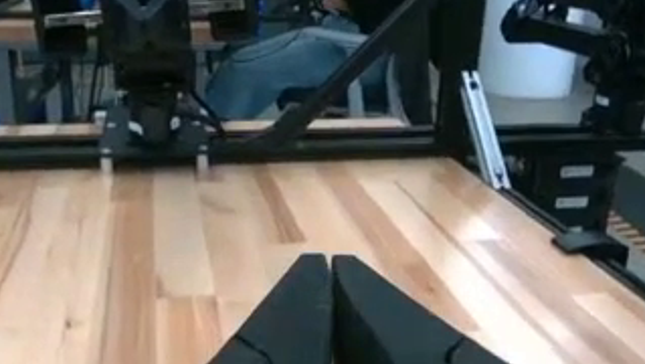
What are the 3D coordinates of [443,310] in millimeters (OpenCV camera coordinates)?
(86, 92, 483)

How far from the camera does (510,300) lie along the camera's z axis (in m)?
0.502

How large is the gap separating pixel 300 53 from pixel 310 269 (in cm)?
210.1

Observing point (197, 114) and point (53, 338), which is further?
point (197, 114)

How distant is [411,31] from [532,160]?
0.240 m

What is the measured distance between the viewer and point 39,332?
0.420 meters

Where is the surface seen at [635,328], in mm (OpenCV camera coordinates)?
(217, 102, 475)

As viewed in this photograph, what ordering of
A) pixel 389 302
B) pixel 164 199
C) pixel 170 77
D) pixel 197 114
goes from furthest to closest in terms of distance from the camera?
1. pixel 197 114
2. pixel 170 77
3. pixel 164 199
4. pixel 389 302

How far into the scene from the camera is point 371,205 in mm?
666

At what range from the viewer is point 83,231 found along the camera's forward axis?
57.0 centimetres

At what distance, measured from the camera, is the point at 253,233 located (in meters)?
0.586

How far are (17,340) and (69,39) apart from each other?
0.268m

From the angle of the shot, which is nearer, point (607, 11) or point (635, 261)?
point (635, 261)

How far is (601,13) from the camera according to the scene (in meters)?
0.888

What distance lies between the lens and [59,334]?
1.377 feet

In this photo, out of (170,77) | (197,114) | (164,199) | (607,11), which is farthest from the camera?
(607,11)

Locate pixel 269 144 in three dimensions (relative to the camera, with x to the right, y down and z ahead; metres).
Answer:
(-0.064, -0.044, 0.771)

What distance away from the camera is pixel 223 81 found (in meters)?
2.087

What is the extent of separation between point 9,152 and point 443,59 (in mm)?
512

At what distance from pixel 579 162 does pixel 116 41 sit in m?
0.612

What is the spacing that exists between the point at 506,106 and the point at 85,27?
3.545 m

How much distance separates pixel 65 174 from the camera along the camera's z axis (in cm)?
70.0
